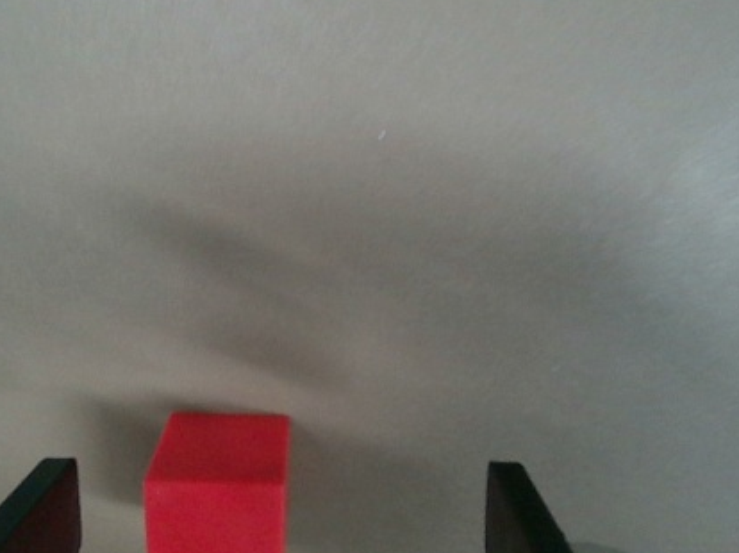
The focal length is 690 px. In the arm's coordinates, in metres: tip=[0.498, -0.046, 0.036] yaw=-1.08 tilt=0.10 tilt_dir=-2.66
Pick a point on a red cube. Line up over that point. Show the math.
Red cube: pixel (216, 507)
Where the gripper would land: (283, 506)
Error right in the picture ≈ -0.016 m
Error up in the picture ≈ 0.000 m
Picture right, in the arm's axes = (cos(yaw), sin(yaw)) = (cos(-1.08), sin(-1.08)) = (0.471, -0.882)
Picture up, in the arm's axes = (-sin(yaw), cos(yaw)) = (0.882, 0.471)
Move = error right * picture right + error up * picture up = -0.016 * (0.471, -0.882) + 0.000 * (0.882, 0.471) = (-0.008, 0.014) m
New position = tip + move = (0.498, -0.046) + (-0.008, 0.014) = (0.490, -0.032) m
Length of the move = sqrt((-0.008)^2 + 0.014^2) = 0.016 m
Lined up before the move (within 0.02 m)? 0.016 < 0.02, so yes
